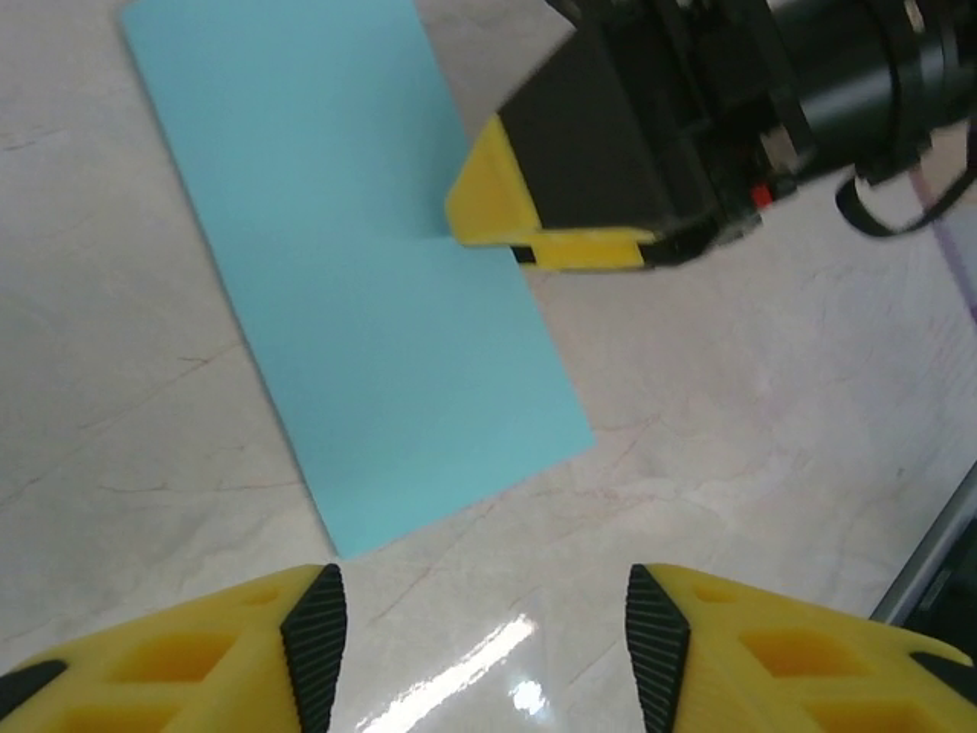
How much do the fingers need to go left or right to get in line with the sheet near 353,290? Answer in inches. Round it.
It comes to 2 inches to the left.

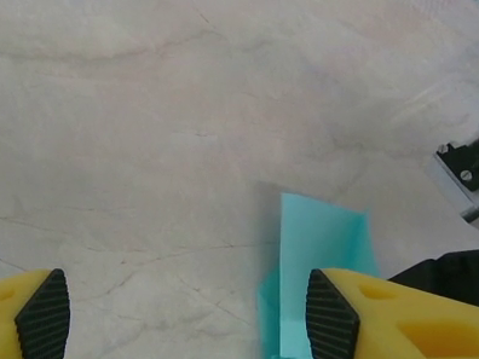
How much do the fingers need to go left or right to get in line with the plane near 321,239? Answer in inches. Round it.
It comes to 4 inches to the right.

